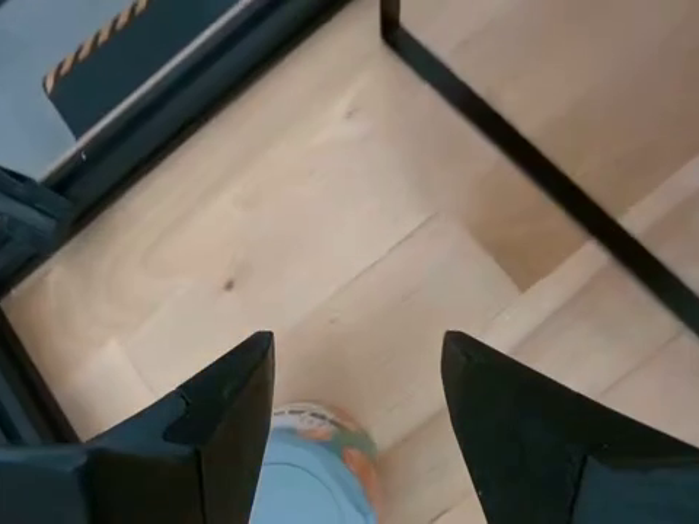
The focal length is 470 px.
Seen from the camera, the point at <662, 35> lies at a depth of 19.9 cm.
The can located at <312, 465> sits 12.9 cm from the camera.
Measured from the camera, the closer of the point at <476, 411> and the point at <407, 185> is the point at <476, 411>.
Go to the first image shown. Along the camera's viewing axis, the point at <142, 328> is 20.1 cm out.
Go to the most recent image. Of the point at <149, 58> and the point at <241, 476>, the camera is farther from the point at <149, 58>.
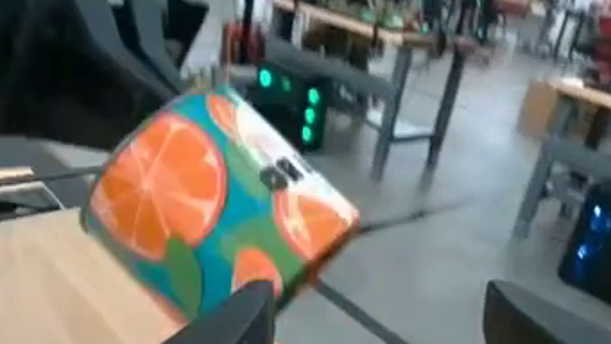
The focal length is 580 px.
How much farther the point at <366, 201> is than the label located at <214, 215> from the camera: 299.8 cm.
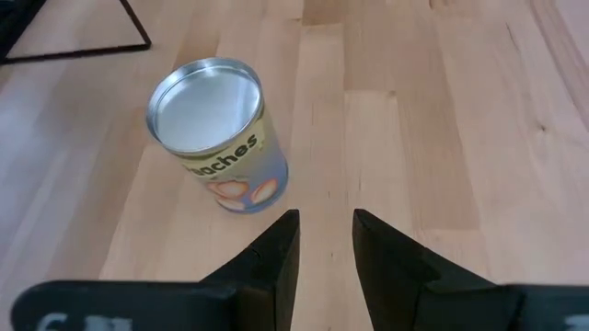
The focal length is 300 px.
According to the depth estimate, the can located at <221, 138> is 15.5 cm from the camera.
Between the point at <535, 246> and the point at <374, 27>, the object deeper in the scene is the point at <374, 27>.
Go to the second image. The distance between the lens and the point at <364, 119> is 408.5 cm.
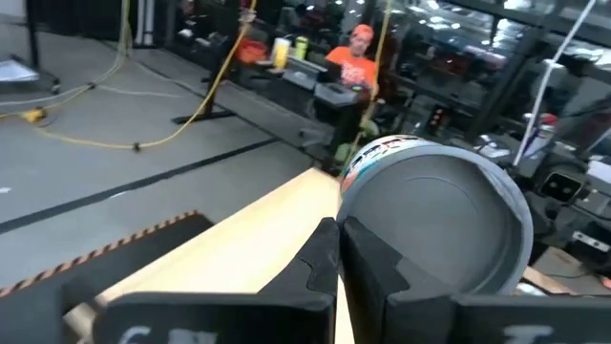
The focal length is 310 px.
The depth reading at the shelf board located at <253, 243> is 35.0 cm.
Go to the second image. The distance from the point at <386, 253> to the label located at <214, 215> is 254.4 cm.
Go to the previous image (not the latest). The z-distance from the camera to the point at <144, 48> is 35.4 cm.
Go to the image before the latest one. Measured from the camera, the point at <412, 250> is 7.2 cm away.
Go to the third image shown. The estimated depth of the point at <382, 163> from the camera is 24.2 cm.
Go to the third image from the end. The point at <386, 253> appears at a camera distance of 263.8 cm.
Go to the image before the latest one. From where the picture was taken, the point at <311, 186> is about 24.0 cm away.
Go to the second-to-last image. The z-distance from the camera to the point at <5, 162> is 29.6 cm.
